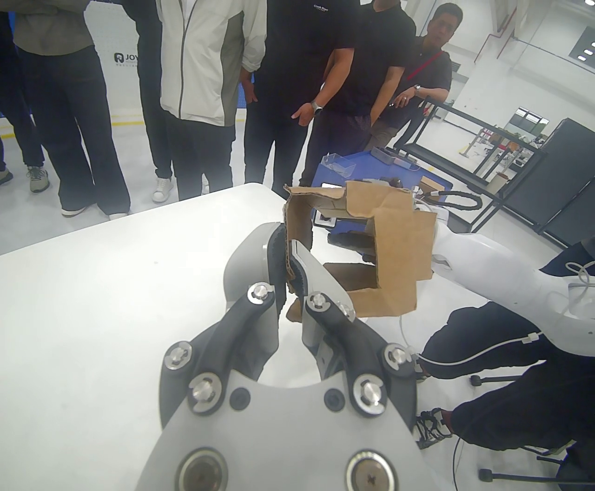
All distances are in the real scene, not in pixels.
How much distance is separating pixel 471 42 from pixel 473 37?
0.110 m

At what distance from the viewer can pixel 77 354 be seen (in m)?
0.326

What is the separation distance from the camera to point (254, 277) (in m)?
0.108

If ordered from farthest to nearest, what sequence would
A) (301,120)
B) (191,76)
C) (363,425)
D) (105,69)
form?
(105,69) → (301,120) → (191,76) → (363,425)

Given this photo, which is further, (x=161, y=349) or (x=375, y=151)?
(x=375, y=151)

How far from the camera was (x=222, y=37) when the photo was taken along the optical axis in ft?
2.485

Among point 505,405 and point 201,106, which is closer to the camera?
point 505,405

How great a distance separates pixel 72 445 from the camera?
9.77 inches

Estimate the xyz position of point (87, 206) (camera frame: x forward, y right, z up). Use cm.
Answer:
(133.1, -126.3, 24.6)

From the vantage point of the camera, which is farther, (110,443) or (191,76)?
(191,76)

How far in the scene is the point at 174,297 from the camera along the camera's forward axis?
17.31 inches

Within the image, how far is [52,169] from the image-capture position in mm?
1562

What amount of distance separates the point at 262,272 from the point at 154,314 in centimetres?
39.9

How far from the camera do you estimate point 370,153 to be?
1.059 m

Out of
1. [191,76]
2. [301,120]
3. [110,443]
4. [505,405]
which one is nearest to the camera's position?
[110,443]

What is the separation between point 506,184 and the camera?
4.468ft

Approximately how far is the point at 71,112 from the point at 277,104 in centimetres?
101.6

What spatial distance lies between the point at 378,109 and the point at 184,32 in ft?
3.511

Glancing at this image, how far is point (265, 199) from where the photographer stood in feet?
2.552

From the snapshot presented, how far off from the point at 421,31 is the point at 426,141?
211.6cm

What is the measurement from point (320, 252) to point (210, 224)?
0.323 meters

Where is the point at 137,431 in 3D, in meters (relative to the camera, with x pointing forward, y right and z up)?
(0.281, -0.205, -0.253)

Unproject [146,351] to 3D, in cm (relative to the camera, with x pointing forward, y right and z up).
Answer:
(35.7, -23.7, -17.6)
